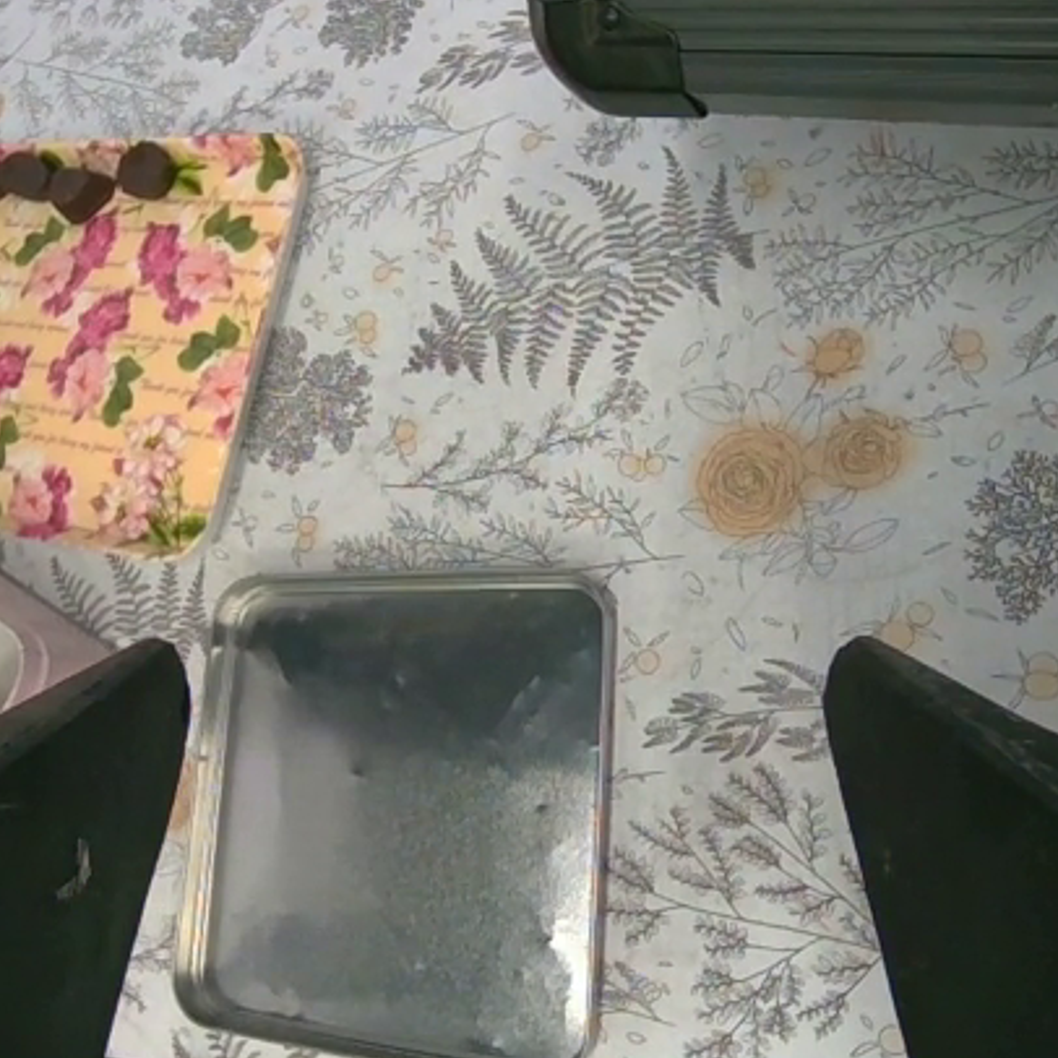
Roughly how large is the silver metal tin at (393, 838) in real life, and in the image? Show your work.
Actual size ≈ 18.6 cm
Edges: (382, 1056), (408, 577)
Size in the image = √((408 − 382)² + (1056 − 577)²) = 480 px
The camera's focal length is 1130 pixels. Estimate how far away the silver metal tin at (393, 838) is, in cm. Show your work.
Distance from the camera = focal length × actual size ÷ size in the image = 1130 × 18.6 ÷ 480 = 43.8 cm
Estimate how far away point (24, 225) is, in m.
0.624
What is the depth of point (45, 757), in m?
0.105
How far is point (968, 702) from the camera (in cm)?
11.6
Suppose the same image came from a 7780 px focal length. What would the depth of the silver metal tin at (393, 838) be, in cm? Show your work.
Distance from the camera = focal length × actual size ÷ size in the image = 7780 × 18.6 ÷ 480 = 301.5 cm
